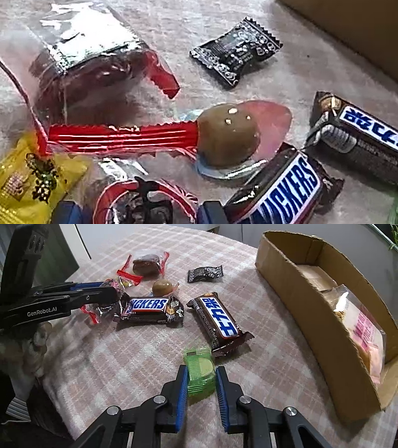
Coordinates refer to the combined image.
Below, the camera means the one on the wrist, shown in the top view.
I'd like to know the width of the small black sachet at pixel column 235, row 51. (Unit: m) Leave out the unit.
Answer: 0.024
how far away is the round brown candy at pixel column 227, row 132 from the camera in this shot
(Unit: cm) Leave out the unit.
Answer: 16.7
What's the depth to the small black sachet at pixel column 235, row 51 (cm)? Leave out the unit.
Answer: 21.5
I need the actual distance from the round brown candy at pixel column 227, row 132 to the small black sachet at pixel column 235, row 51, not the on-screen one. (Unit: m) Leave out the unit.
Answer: 0.064
